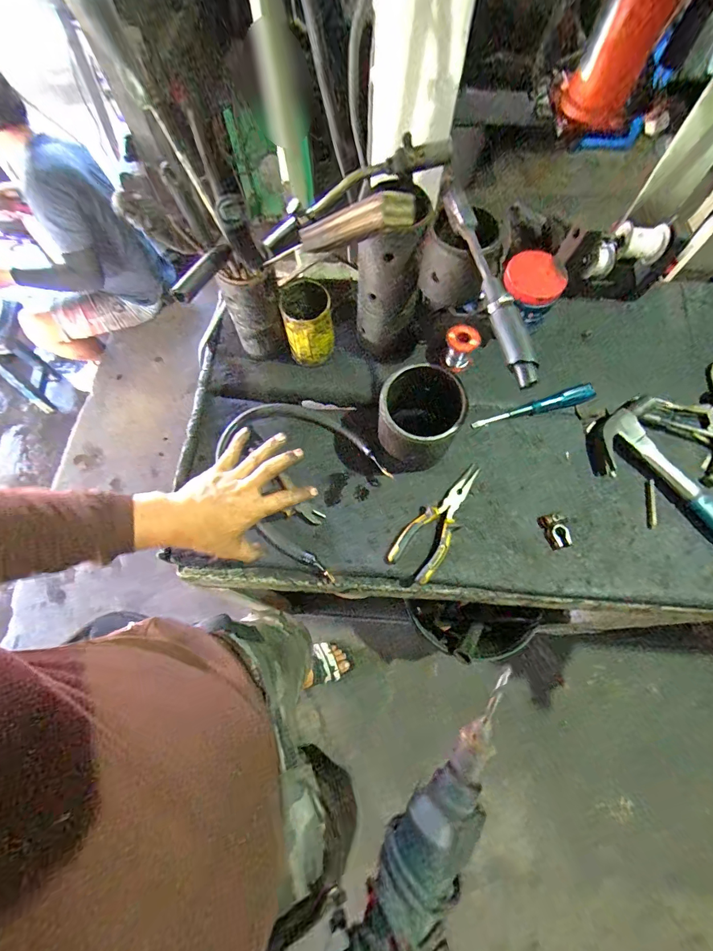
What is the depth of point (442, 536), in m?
0.563
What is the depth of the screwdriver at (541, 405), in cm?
62.5
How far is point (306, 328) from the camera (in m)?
0.592
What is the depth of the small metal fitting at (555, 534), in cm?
56.4
